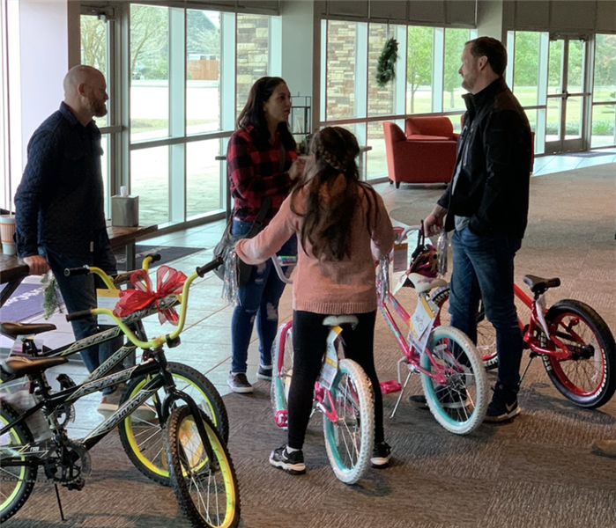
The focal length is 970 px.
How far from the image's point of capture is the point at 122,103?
8.78 meters

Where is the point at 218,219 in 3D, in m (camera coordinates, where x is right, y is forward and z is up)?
(-0.98, 10.57, 0.48)

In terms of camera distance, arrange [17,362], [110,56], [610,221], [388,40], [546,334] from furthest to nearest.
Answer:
[388,40], [610,221], [110,56], [546,334], [17,362]

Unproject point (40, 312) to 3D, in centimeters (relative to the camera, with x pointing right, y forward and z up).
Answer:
(-171, 620, -31)

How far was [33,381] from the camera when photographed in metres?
3.04

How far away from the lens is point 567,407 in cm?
434

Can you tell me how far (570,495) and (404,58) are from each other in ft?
37.6

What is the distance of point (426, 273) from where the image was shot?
4125 mm

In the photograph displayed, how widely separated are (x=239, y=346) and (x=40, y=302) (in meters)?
2.52

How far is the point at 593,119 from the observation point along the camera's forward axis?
1972 cm

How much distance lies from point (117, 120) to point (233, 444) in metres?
5.54

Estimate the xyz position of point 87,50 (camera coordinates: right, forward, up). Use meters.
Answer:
(-1.87, 8.24, 1.82)

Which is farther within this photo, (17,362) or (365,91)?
(365,91)

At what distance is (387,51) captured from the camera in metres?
13.3

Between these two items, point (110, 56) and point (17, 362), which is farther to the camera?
point (110, 56)

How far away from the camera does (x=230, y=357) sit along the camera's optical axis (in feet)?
16.9

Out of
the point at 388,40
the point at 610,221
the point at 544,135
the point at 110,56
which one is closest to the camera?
the point at 110,56

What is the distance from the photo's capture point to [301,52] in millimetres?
11266

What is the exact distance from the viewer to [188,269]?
7.63 meters

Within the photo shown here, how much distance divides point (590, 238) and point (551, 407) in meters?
5.00

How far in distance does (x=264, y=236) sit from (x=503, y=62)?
1.34 m

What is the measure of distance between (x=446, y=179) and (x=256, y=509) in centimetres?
1013

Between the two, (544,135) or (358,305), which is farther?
(544,135)
